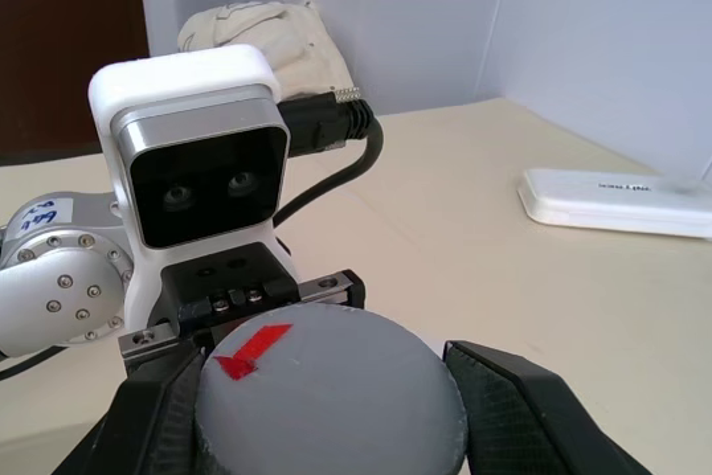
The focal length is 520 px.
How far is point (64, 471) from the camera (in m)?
0.066
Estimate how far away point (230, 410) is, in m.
0.091
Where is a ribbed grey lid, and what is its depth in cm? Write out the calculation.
Position in the image: (327, 412)
Opposite edges: (199, 426), (465, 426)
Apparent span = 465 − 199 = 266 px
Physical span ≈ 4.6 cm
Distance = focal length × physical span / apparent span = 520 × 4.6 / 266 = 9.0 cm
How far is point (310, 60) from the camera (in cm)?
102.1
